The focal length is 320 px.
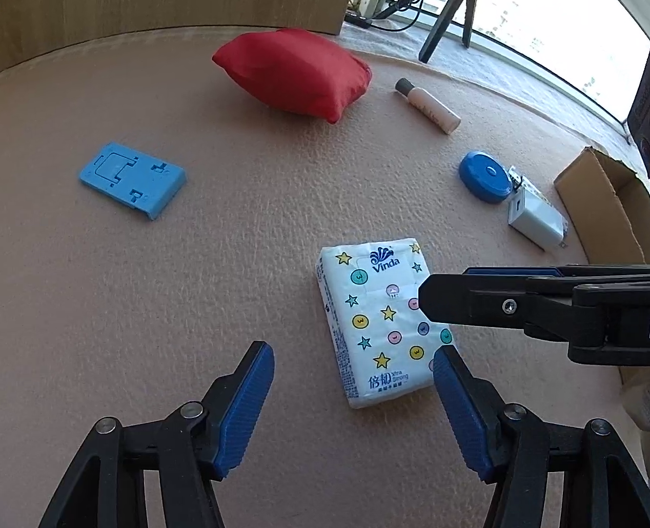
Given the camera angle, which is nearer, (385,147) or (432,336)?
(432,336)

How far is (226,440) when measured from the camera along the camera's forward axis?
0.07 m

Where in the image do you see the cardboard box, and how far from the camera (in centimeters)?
(608,207), 20.0 centimeters

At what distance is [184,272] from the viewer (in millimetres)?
153

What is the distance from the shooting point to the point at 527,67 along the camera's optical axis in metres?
0.45

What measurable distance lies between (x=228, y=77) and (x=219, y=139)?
85 mm

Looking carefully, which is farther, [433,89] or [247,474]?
[433,89]

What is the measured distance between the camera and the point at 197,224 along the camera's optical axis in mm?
167

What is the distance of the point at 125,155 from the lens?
0.17 metres

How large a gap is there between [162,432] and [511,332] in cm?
19.9

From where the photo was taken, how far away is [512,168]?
9.59 inches

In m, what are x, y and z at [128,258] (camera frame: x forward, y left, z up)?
(0.149, 0.108, 0.003)

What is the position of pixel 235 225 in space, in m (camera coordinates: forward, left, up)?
(0.171, 0.050, 0.021)

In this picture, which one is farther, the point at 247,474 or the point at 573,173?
the point at 573,173

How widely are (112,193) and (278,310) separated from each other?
0.411 ft

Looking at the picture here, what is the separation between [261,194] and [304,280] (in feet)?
0.20

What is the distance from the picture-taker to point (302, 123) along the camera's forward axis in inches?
8.66

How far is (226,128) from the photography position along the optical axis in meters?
0.20
